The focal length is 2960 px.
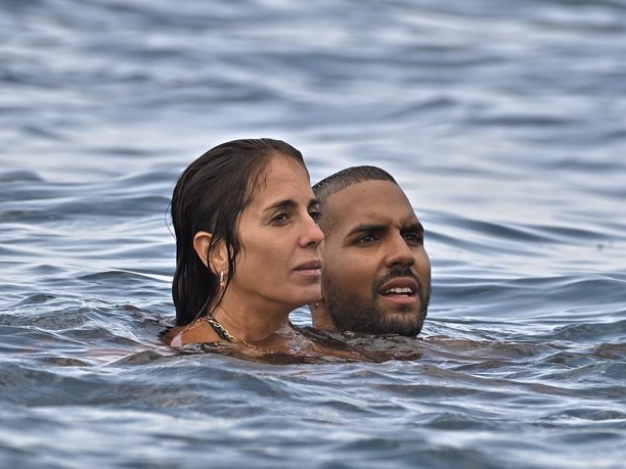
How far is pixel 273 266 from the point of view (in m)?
13.4

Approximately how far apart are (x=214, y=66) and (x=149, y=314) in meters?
25.9

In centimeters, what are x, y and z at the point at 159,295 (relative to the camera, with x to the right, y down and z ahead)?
(-96, 38, 1844)

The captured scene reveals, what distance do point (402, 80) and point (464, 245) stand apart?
61.4 ft

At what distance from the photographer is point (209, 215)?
44.6 feet

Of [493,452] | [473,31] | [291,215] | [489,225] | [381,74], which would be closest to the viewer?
[493,452]

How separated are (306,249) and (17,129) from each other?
18.4 metres

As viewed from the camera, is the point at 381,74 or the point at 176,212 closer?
the point at 176,212

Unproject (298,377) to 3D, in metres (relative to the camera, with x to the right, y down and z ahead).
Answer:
(-0.06, 0.61, 12.60)

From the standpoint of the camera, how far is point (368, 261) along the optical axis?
48.5 ft

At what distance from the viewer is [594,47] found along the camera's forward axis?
155 ft

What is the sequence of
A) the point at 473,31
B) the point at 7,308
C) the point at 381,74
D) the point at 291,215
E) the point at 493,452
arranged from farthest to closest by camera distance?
the point at 473,31
the point at 381,74
the point at 7,308
the point at 291,215
the point at 493,452

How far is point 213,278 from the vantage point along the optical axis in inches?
543

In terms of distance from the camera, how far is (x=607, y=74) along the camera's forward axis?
42700mm

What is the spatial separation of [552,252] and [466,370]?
8.73m

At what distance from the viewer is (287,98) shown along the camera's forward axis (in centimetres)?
3769

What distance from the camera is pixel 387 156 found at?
30.6 meters

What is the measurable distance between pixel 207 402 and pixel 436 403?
105 cm

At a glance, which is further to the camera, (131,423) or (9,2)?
(9,2)

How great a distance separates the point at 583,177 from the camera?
29879 mm

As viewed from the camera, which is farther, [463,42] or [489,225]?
[463,42]

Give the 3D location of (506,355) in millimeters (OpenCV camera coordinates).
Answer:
(966, 602, 14746)

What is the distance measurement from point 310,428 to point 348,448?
0.55 meters
